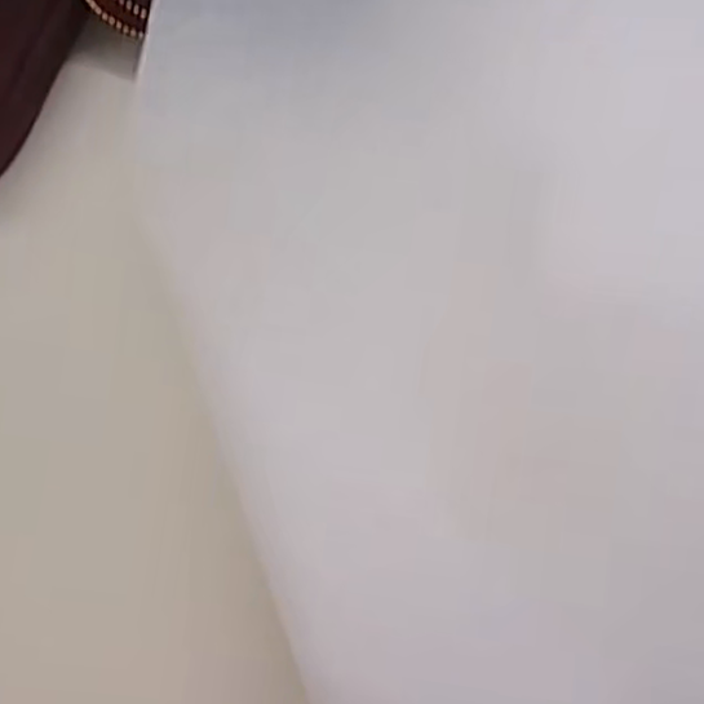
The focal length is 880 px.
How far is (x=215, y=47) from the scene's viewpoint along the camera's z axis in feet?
0.742

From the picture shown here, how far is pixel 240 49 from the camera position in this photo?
9.02 inches

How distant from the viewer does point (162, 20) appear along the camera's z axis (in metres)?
0.221

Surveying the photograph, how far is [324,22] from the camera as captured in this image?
0.241 m

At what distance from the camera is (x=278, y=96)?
0.760ft

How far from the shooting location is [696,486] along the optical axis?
0.236m

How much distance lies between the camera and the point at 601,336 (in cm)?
24.8

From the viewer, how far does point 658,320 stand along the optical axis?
25.2 cm
